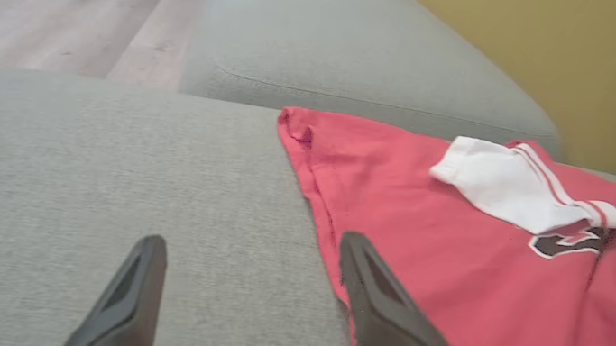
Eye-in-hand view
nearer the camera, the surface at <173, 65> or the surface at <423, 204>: the surface at <423, 204>
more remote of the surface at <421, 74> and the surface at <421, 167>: the surface at <421, 74>
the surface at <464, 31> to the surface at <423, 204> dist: 94.1 centimeters
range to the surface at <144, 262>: 8.8 centimeters
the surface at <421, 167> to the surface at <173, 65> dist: 120.5 centimeters
